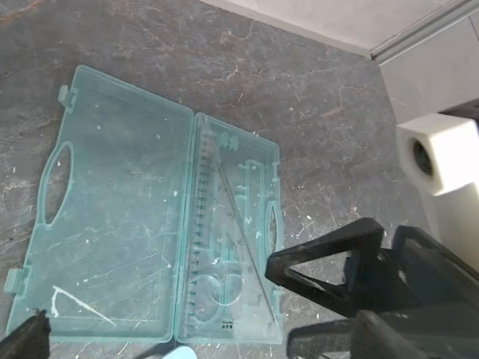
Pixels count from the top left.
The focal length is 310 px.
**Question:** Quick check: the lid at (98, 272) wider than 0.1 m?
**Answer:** Yes.

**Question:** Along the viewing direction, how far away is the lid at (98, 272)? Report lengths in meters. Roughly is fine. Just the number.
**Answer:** 0.30

